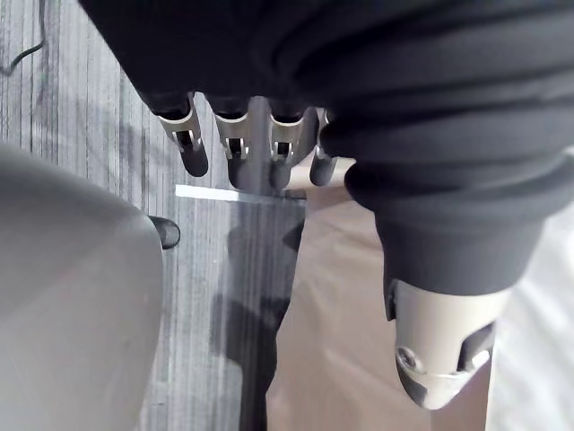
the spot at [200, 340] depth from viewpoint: 60.2 cm.
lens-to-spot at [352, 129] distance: 6.2 cm.
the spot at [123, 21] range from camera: 6.1 cm.
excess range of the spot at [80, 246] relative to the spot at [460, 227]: 5.2 cm.
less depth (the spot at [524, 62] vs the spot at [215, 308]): The spot at [524, 62].
